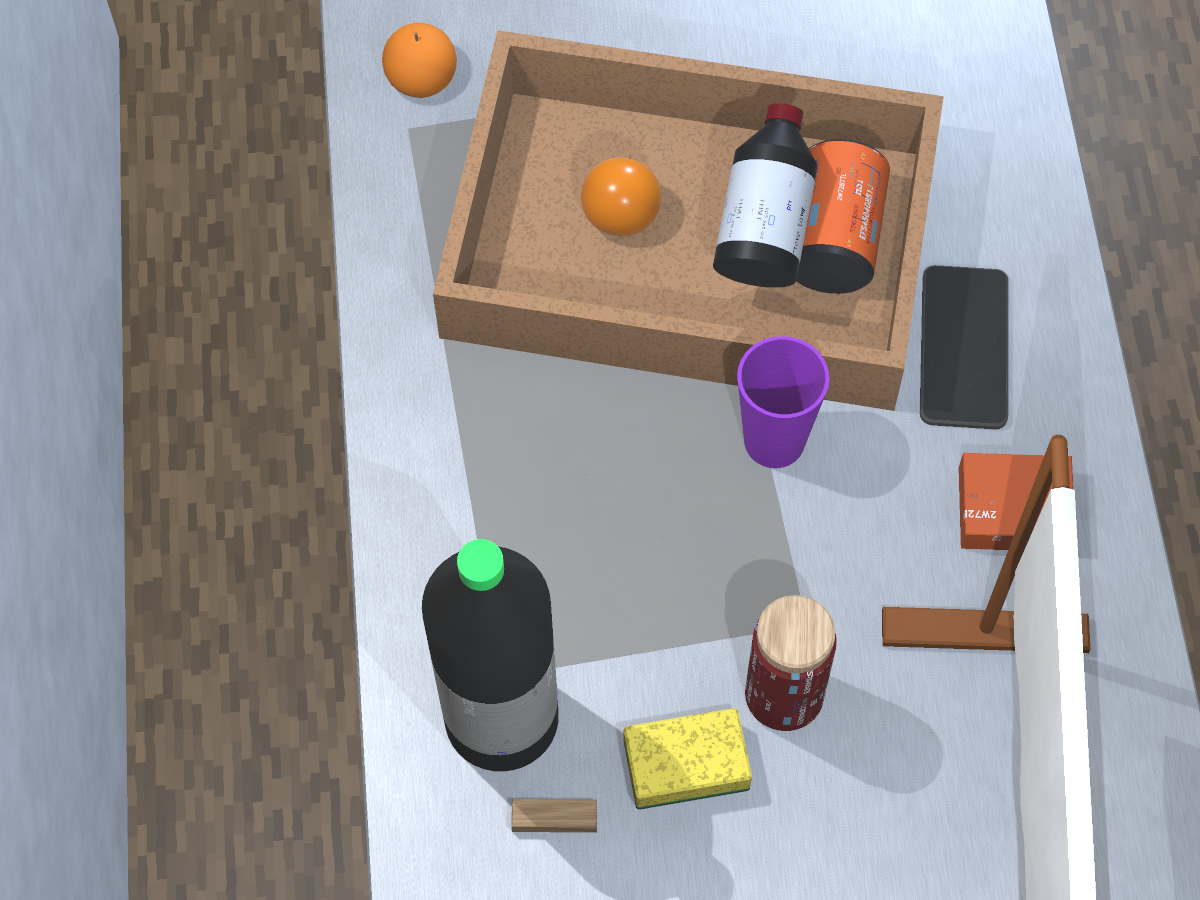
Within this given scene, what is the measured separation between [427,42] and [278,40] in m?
0.937

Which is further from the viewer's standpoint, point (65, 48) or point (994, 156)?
point (65, 48)

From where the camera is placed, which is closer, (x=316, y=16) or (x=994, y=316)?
(x=994, y=316)

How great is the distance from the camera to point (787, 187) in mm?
1878

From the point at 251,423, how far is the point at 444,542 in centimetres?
85.2

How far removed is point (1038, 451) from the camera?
190.8 cm

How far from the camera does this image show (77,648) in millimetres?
2292

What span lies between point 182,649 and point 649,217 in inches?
34.74

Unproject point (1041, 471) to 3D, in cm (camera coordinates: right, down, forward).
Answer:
(29.3, 1.4, 156.5)

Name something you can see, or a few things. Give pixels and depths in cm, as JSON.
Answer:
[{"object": "cup", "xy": [780, 389], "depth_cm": 188.6}, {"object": "can", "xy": [844, 217], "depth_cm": 191.5}]

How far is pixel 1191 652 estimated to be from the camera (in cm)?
255.1

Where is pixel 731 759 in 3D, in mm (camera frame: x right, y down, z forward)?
(98, 232, 1765)

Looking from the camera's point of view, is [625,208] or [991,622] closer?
[991,622]

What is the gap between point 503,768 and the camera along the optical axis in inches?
70.41

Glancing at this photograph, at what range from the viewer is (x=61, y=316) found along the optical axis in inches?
93.09

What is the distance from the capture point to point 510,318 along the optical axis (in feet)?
6.239

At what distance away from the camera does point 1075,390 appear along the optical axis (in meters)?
1.932

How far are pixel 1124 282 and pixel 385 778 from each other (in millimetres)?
1307
